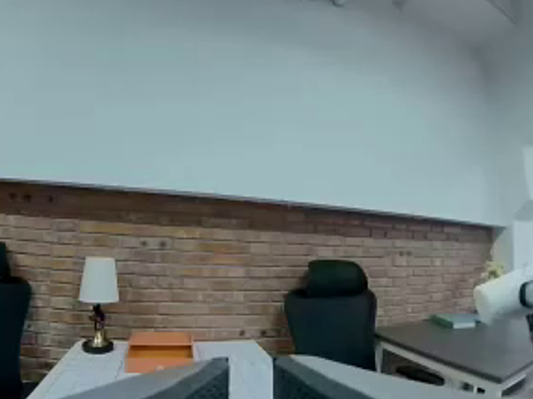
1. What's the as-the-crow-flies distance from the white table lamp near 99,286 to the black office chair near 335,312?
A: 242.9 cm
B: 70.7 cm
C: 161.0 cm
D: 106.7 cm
D
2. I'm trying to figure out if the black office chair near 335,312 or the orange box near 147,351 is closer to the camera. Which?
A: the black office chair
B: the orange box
B
